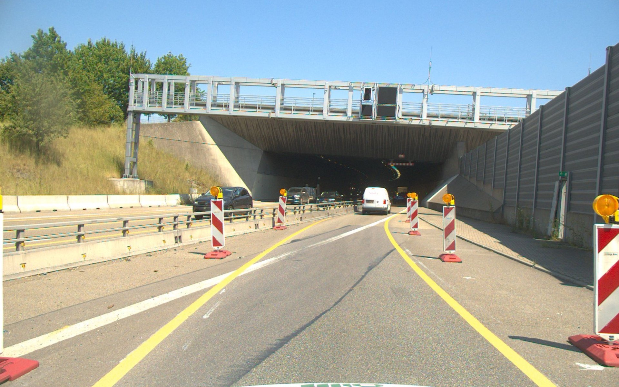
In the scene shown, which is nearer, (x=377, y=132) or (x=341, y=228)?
(x=341, y=228)

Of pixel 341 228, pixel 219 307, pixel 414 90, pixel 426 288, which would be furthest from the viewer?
pixel 414 90

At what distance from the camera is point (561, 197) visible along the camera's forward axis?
1909cm

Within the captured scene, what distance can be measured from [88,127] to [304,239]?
39.9 metres

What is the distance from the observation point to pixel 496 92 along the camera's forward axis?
37657 millimetres

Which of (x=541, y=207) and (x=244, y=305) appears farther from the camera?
(x=541, y=207)

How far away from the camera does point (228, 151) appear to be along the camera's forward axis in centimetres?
5967

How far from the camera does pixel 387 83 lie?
3771 centimetres

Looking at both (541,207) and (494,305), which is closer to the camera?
(494,305)

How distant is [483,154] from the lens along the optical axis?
40290mm

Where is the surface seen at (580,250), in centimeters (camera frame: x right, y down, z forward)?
(753, 161, 1476)

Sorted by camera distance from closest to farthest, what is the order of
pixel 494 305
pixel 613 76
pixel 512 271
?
pixel 494 305 < pixel 512 271 < pixel 613 76

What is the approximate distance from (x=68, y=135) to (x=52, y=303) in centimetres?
3316

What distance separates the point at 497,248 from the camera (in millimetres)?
14454

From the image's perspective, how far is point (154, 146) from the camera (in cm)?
5323

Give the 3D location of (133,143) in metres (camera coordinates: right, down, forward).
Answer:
(-17.59, -4.29, 50.48)

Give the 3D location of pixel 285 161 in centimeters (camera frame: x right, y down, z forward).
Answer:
(-411, -384, 7332)

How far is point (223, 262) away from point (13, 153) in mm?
29336

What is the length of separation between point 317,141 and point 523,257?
160 ft

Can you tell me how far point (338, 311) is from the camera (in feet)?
22.1

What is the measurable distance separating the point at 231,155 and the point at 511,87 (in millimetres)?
33157

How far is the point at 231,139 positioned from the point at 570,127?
46019 mm

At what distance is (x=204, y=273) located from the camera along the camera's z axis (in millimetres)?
9367
